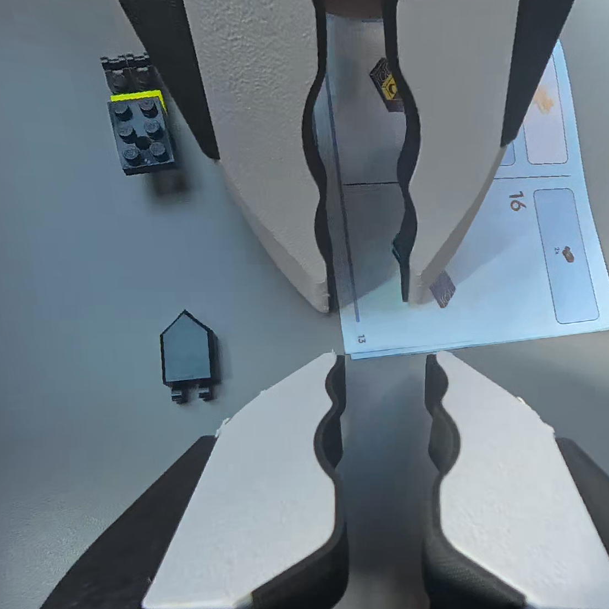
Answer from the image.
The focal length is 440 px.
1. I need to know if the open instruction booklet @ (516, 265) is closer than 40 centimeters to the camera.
Yes
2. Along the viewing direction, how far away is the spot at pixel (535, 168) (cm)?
Roughly 17.5 centimeters.
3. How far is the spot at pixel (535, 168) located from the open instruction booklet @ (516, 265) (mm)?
roughly 42 millimeters
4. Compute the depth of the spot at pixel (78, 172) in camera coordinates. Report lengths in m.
0.179 meters.
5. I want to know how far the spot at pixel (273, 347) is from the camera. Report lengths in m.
It's 0.155 meters away.
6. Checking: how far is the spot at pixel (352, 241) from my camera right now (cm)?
About 16.7 centimeters from the camera.
